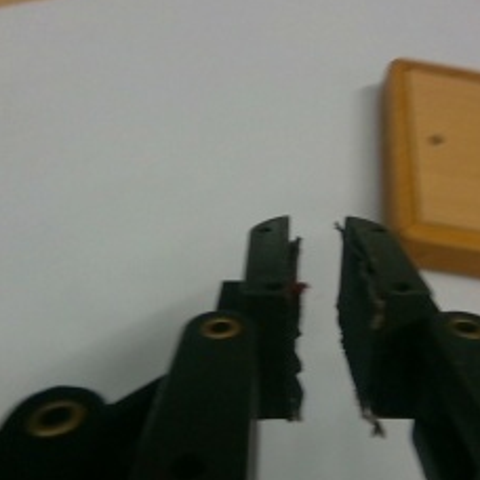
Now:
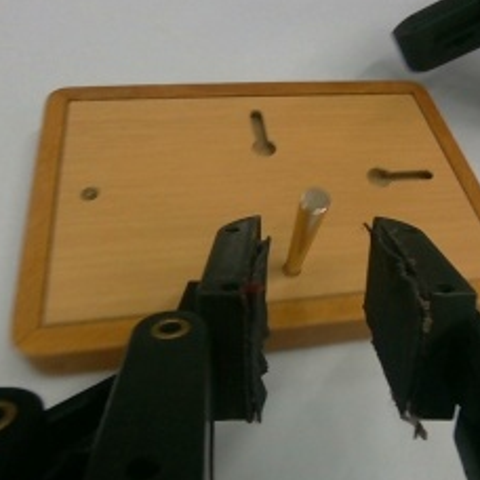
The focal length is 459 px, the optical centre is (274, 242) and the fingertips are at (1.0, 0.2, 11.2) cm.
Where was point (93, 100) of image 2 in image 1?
[426, 72]
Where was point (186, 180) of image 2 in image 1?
out of view
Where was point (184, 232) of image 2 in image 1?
out of view
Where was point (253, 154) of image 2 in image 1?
out of view
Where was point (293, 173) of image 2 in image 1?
out of view
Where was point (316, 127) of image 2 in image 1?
out of view
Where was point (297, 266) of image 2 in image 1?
out of view
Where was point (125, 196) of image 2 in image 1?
[463, 147]
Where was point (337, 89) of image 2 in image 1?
out of view
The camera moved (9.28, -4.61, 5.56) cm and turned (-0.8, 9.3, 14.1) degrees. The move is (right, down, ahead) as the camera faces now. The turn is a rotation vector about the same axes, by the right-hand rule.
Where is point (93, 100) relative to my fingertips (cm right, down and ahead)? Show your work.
Match in image 1: (426, 72)
Lens distortion: small
Without the rotation = (426, 72) rotated by (0.8, -9.3, -14.1) degrees = (303, 48)
Disparity in x = 303 - 93 = 210 px
Pixels from centre = 303 - 274 = 29 px
Depth = (focal length * move right - pixels from centre * move ahead) / disparity = (459 * 9.28 - 29 * 5.56) / 210 = (4259.52 - 161.24) / 210 = 4098.28 / 210 = 19.5 cm
Right of the camera = (x - centre x) * depth / focal length = (93 - 274) * 19.5 / 459 = -7.7 cm
Down from the camera = (y - centre y) * depth / focal length = (100 - 242) * 19.5 / 459 = -6.0 cm
Offset = (right, down, depth) - fingertips = (-7.7, -6.0, 19.5) - (1.0, 0.2, 11.2) = (-8.7, -6.2, 8.3) cm
Between the fingers? no
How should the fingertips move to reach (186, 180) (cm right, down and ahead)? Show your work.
Match in image 1: out of view, so can't triangulate
Depth ~ 17.3 cm
Right of the camera = (x - centre x) * depth / focal length = (186 - 274) * 17.3 / 459 = -3.3 cm
Down from the camera = (y - centre y) * depth / focal length = (180 - 242) * 17.3 / 459 = -2.3 cm
Offset = (right, down, depth) - fingertips = (-3.3, -2.3, 17.3) - (1.0, 0.2, 11.2) = (-4.3, -2.5, 6.1) cm
Between the fingers? no
